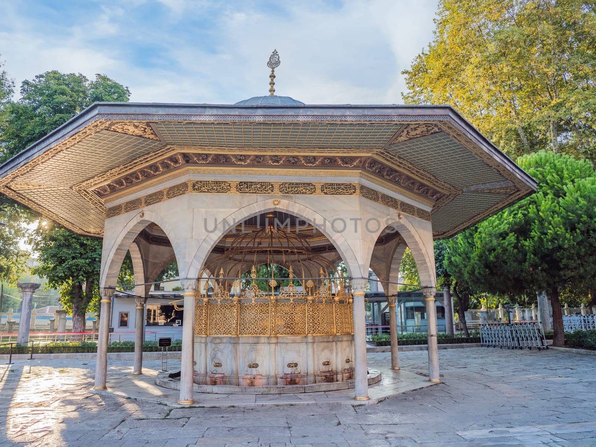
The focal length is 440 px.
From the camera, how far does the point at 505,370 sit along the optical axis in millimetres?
9950

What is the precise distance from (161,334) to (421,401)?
14538 millimetres

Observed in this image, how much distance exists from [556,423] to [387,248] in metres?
6.15

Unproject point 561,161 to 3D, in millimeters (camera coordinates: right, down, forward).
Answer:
(8532, -1998, 14245)

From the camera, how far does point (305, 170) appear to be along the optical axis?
7.03 m

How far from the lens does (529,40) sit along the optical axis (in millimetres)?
18507

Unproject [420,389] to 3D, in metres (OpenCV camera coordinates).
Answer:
(2.08, 2.81, 7.43)

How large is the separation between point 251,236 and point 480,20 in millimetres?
16832

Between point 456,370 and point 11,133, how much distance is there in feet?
58.5

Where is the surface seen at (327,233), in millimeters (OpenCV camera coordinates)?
(457, 156, 6850)

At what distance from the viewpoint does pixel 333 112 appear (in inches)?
223

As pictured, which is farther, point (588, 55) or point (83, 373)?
point (588, 55)

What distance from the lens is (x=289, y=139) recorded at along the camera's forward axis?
6.44 meters

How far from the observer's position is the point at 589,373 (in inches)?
359

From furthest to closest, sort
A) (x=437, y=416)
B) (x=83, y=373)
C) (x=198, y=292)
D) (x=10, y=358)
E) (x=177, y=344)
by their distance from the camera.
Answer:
1. (x=177, y=344)
2. (x=10, y=358)
3. (x=83, y=373)
4. (x=198, y=292)
5. (x=437, y=416)

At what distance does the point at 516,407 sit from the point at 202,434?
13.8 ft

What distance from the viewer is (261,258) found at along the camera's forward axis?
11.5 metres

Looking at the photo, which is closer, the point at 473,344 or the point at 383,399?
the point at 383,399

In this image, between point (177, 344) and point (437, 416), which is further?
point (177, 344)

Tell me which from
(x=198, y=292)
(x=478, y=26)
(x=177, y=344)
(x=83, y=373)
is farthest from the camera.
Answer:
(x=478, y=26)

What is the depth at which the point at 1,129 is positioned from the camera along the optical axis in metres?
17.5

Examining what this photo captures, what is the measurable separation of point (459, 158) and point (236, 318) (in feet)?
14.9

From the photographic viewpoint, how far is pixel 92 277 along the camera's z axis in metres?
17.9
